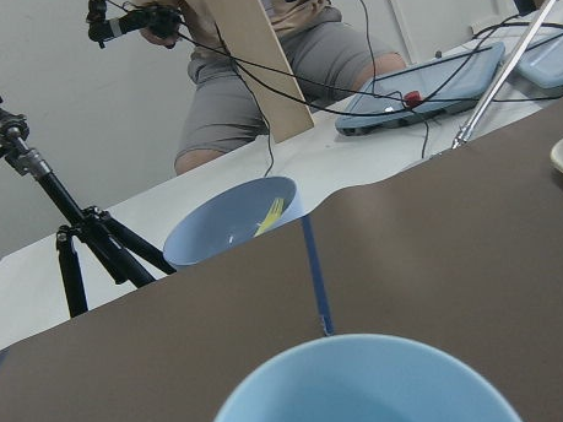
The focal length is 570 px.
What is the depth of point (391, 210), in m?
0.581
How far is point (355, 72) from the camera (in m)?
1.325
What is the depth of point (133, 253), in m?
0.794
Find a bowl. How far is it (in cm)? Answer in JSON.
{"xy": [223, 222], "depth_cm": 81.9}
